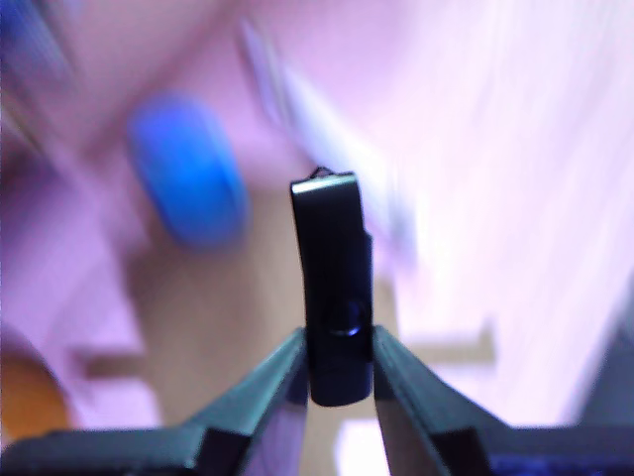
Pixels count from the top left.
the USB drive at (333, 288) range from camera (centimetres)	11
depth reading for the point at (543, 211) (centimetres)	22
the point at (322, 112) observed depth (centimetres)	23
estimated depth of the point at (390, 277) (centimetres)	22
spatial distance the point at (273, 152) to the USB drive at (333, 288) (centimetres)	13
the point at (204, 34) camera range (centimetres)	24
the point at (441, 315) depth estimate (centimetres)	21
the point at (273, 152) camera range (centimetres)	23
